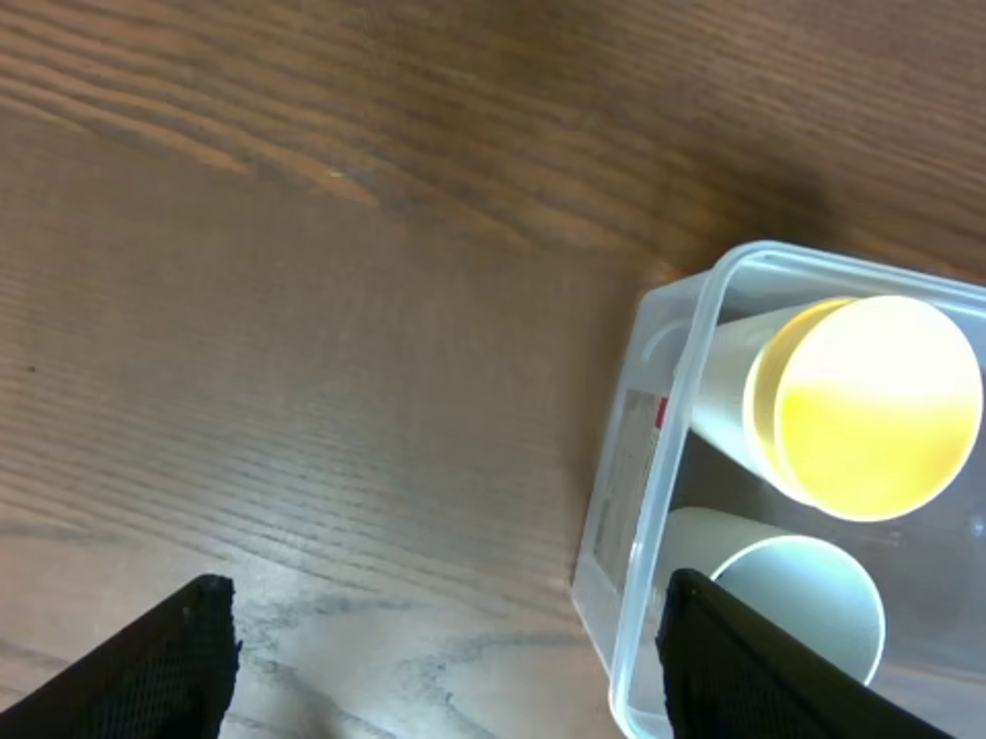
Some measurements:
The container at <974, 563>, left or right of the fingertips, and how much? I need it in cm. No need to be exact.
28 cm to the right

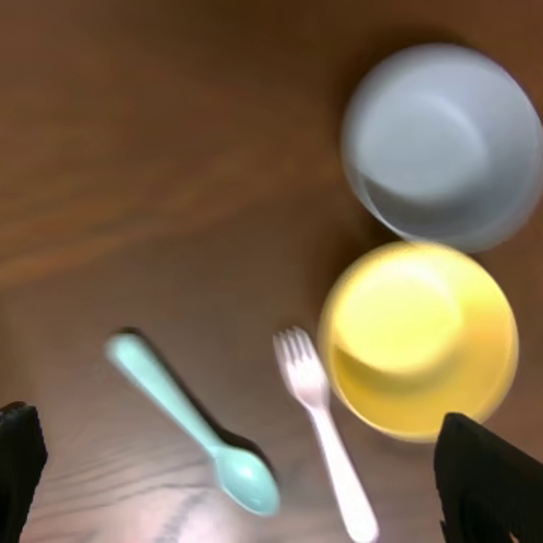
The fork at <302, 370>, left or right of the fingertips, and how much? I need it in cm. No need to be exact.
5 cm to the right

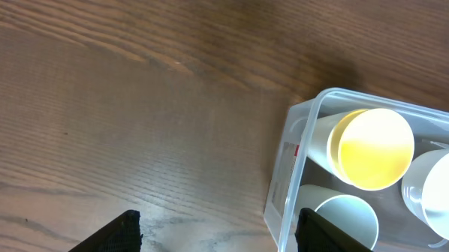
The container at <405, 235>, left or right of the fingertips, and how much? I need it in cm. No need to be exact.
28 cm to the right

